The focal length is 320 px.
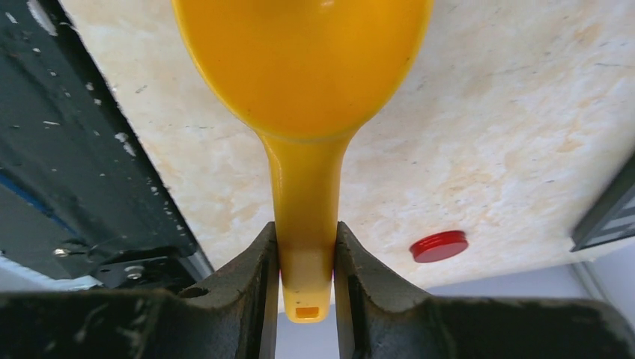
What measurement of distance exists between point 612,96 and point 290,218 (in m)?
0.21

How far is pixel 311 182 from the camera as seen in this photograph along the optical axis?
3.88 inches

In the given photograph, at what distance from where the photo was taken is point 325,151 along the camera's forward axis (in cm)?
9.0

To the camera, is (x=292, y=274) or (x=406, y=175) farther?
(x=406, y=175)

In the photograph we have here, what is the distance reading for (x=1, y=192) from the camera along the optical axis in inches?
6.29

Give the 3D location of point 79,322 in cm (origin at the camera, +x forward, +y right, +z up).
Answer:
(3.2, -2.4, -1.4)

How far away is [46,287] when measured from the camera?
0.27m

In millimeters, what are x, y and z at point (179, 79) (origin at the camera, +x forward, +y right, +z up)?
(130, -56, 41)

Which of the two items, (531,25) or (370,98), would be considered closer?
(370,98)

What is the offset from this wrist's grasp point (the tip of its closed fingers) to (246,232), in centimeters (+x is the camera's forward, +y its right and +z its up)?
(11.3, -5.3, -2.1)

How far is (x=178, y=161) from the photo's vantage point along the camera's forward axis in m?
0.17

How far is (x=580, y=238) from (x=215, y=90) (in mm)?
496

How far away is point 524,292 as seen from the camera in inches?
26.65

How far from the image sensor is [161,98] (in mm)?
136

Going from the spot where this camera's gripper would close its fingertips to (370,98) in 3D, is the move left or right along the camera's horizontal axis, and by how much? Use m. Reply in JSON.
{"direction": "right", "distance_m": 0.017}

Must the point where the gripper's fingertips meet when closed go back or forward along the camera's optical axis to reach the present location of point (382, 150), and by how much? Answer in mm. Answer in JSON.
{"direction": "forward", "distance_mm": 47}

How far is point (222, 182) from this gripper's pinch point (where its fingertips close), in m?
0.07

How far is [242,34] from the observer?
2.89 inches

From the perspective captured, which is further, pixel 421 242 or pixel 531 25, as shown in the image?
pixel 421 242

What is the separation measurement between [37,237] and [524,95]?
301 millimetres

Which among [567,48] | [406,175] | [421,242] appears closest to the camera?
[567,48]

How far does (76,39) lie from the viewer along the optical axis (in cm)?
10.9

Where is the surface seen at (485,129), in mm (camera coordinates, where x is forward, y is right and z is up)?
(197, 103, 32)

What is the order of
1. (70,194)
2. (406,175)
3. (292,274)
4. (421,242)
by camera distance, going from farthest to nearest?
(421,242), (406,175), (70,194), (292,274)

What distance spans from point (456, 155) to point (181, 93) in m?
0.17

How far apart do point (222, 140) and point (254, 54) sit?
0.10m

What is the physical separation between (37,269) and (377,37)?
11.55 inches
